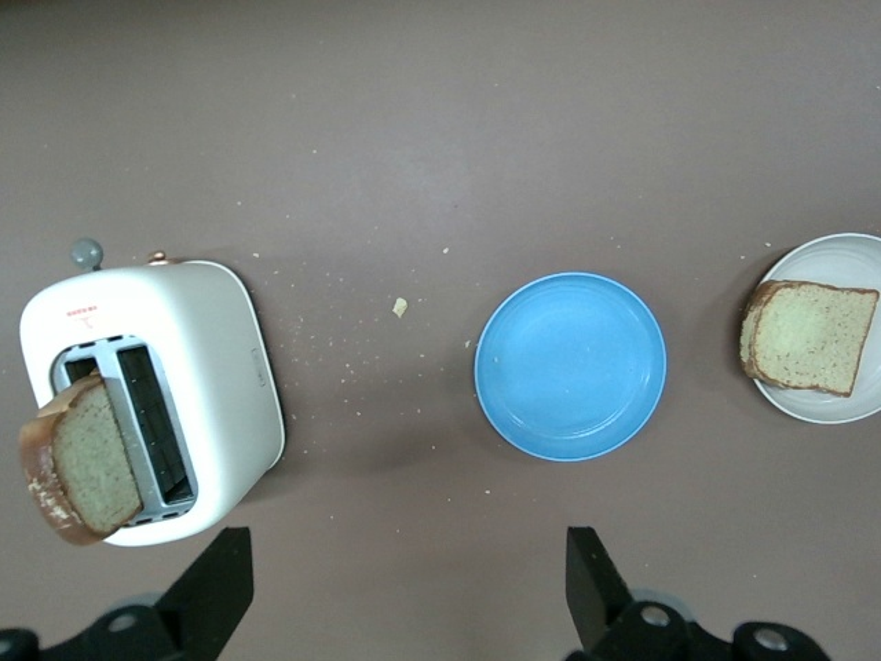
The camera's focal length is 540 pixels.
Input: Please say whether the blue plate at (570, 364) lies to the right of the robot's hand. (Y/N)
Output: Y
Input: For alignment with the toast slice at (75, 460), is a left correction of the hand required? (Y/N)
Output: Y
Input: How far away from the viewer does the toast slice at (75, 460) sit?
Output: Roughly 361 mm from the viewpoint.
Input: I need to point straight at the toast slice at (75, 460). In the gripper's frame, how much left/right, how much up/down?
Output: You'd move 243 mm left and 40 mm down.
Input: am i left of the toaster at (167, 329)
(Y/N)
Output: N
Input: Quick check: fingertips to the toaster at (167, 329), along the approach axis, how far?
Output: Still 244 mm.
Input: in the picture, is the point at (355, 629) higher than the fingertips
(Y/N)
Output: N.
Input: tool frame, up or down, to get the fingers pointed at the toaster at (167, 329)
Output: Go up.
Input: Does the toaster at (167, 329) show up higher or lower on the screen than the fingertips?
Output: In the picture, the toaster at (167, 329) appears higher than the fingertips.
